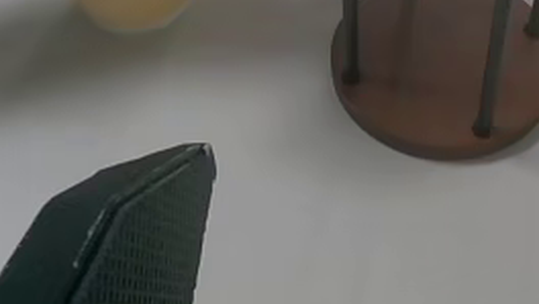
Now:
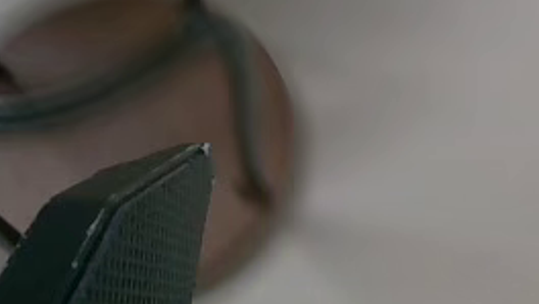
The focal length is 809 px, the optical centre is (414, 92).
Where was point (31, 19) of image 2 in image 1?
hidden
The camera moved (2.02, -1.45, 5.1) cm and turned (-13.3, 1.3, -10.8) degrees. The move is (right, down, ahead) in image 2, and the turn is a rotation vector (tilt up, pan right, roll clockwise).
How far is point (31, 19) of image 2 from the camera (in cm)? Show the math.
Match in image 1: hidden, so can't triangulate
Depth ≈ 25.1 cm
